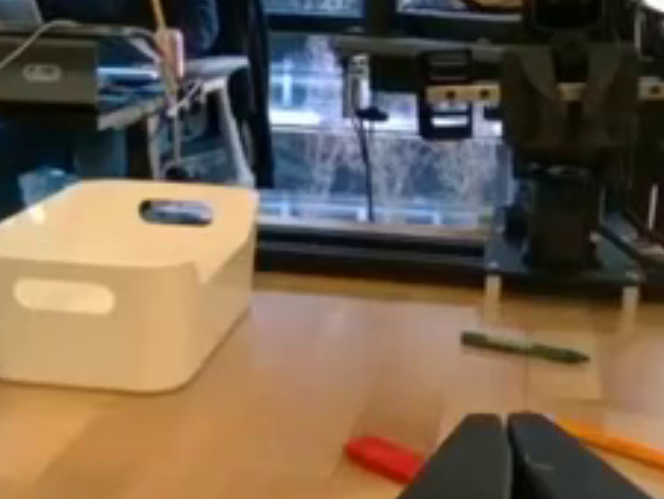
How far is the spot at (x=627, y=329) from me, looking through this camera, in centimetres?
67.9 centimetres.
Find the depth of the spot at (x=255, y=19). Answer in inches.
116.4 inches.
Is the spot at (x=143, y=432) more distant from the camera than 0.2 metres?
Yes.
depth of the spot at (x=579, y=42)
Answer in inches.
22.3 inches.
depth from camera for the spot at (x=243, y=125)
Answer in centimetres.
299.6 centimetres.
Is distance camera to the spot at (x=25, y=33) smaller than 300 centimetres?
Yes.
